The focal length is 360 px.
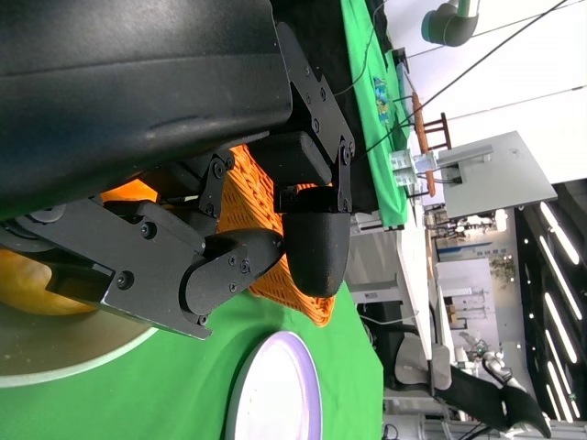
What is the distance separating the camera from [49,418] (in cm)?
21.1

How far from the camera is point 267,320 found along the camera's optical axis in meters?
0.445

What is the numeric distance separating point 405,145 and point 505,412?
1.850m

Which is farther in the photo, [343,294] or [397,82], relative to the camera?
[397,82]

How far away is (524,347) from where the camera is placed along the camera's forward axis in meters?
4.840

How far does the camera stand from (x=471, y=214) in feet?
4.598

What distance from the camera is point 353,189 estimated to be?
107.0 centimetres

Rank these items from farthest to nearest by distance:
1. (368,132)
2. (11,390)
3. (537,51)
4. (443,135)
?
(537,51), (443,135), (368,132), (11,390)

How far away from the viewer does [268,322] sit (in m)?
0.446

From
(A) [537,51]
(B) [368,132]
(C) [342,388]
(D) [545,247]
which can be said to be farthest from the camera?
(D) [545,247]

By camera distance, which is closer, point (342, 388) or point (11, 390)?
point (11, 390)

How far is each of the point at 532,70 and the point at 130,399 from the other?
7.334 feet

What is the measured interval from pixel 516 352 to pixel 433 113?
14.120 feet

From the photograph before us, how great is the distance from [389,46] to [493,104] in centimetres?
95.9

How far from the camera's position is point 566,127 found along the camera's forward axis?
6.569 feet

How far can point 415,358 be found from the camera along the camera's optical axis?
2.029m

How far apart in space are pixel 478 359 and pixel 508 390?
46.5 cm

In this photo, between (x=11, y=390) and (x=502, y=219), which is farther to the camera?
(x=502, y=219)

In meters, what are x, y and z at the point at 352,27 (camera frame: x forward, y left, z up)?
(0.845, -0.124, 0.459)

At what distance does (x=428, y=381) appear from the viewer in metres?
1.979

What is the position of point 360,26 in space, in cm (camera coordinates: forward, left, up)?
(90.0, -15.3, 49.2)

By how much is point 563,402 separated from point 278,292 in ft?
18.676

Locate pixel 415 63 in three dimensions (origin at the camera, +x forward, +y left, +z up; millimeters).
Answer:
(1900, -616, 837)
